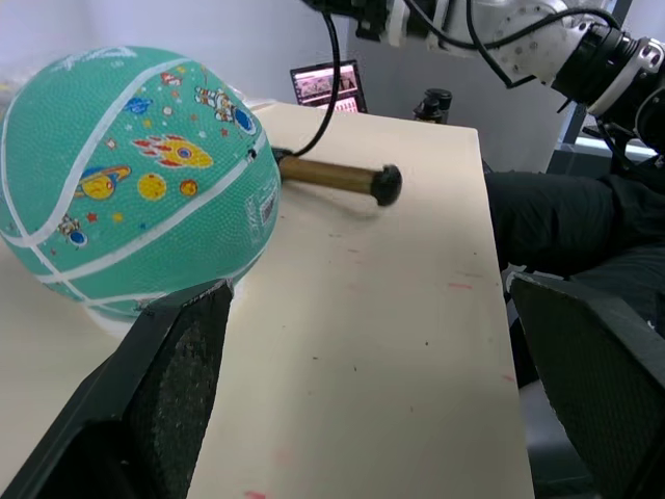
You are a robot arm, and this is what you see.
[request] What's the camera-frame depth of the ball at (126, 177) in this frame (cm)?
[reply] 18.5
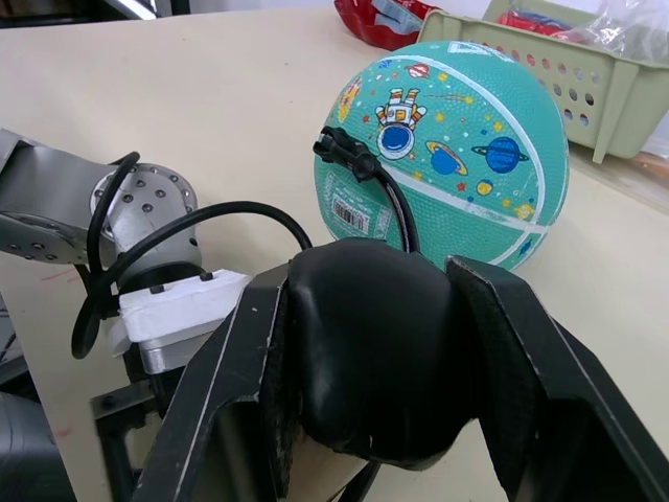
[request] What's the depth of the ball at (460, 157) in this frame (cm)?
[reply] 22.6
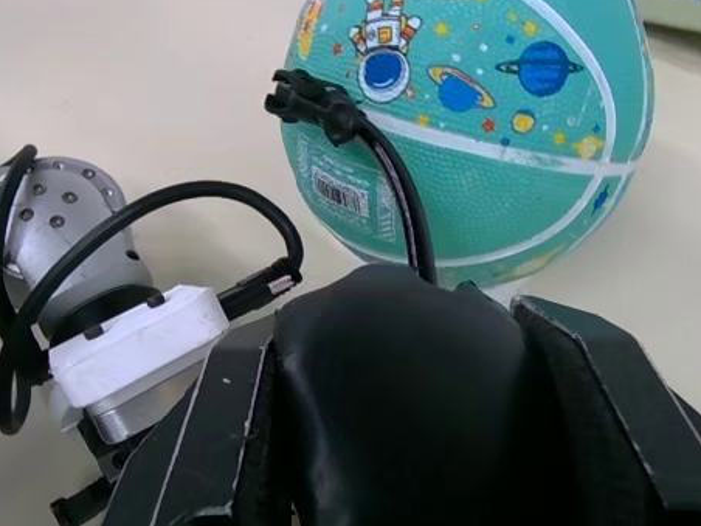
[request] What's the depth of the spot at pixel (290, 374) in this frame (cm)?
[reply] 7.4
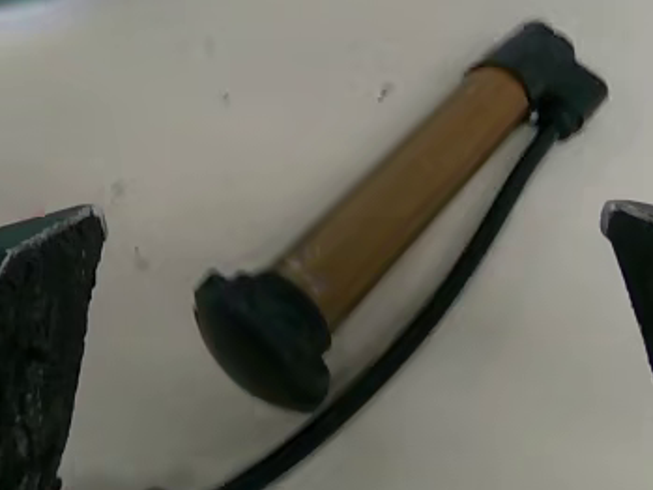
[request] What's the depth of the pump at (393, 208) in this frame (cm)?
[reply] 21.9
